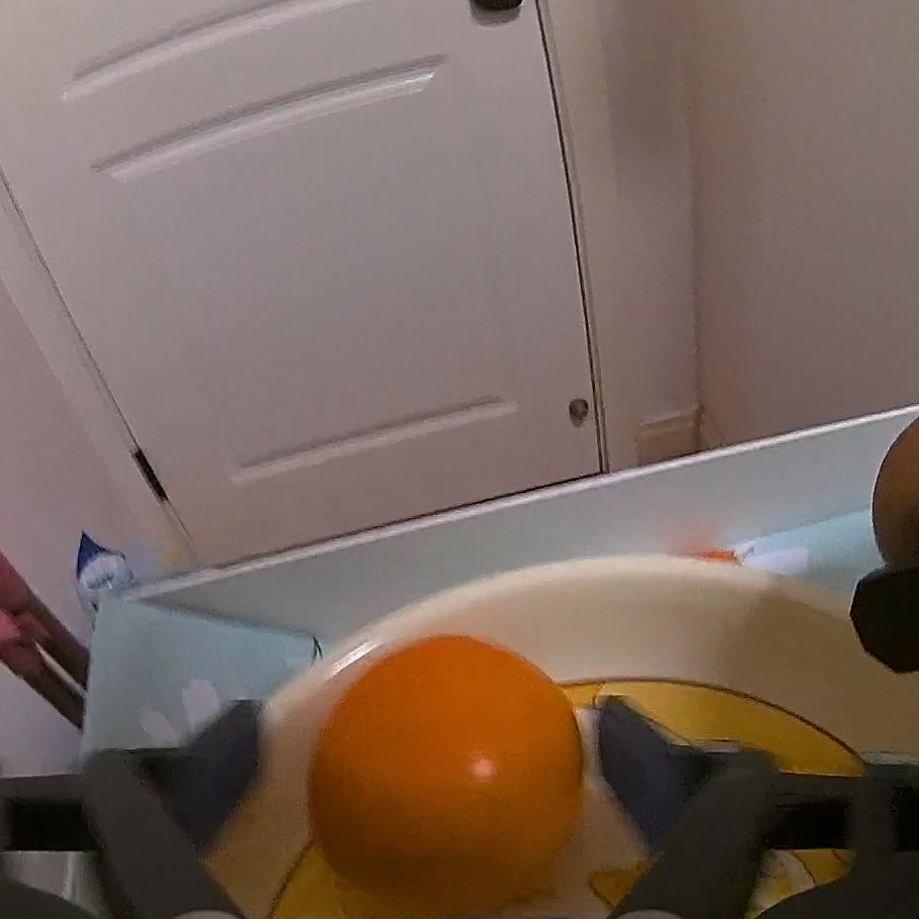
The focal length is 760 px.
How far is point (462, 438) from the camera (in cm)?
127.5
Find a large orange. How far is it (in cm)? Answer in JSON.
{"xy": [445, 776], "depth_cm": 13.3}
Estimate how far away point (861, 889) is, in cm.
6.0
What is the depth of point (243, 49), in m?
0.793
